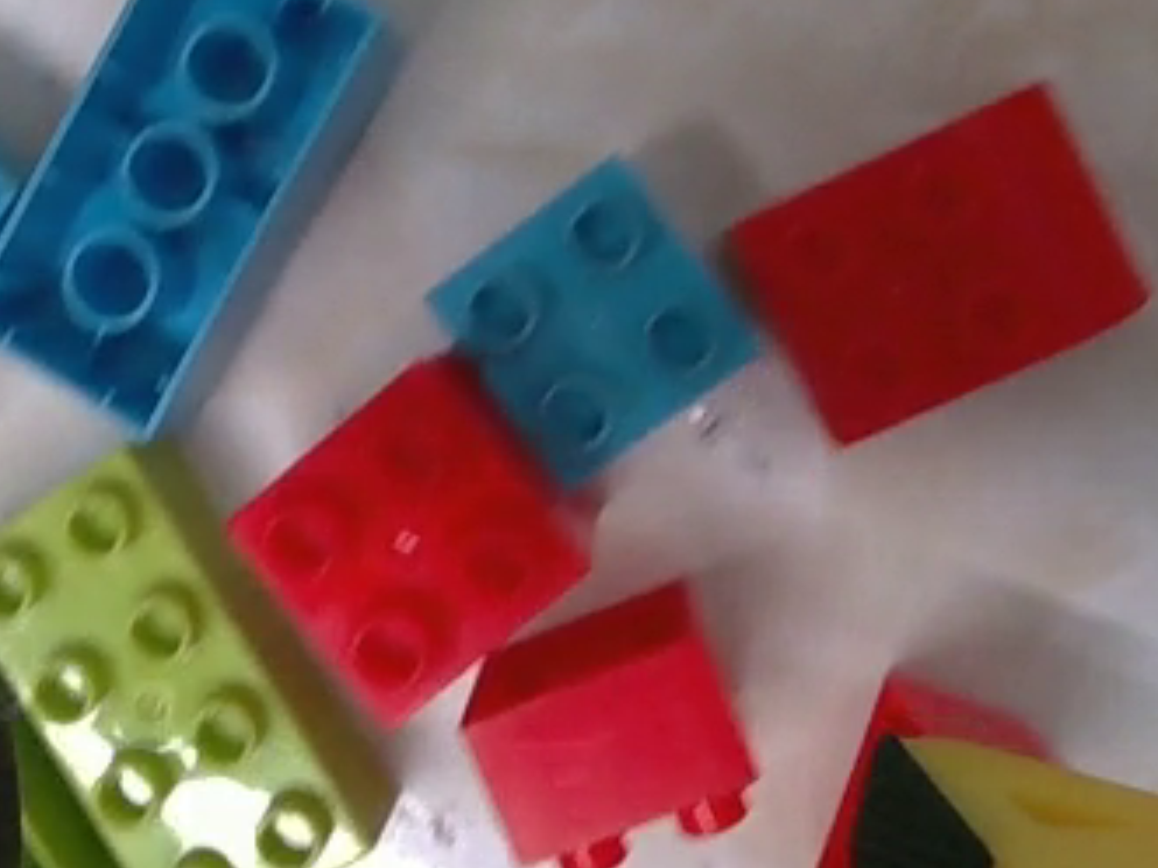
viewer distance to the lime green brick located at (155, 701) (cm) ... 18
the small red brick located at (603, 719) width (cm) ... 3
width of the larger red brick located at (414, 530) in scene (cm) ... 3
the larger red brick located at (414, 530) camera distance (cm) ... 16
